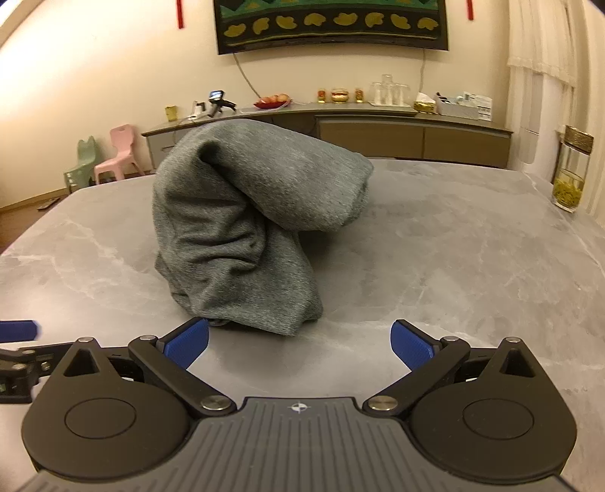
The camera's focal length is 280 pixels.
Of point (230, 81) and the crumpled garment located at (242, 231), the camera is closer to the crumpled garment located at (242, 231).
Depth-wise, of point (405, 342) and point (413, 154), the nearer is point (405, 342).
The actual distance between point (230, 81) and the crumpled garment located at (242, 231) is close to 1.841 metres.
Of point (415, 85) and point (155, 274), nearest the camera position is point (155, 274).
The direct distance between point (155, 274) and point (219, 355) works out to 0.140 metres.
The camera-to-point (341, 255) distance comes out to 0.274 metres.
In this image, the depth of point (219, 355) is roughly 0.190 metres.
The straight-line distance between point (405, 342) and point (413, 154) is 1.537 metres.
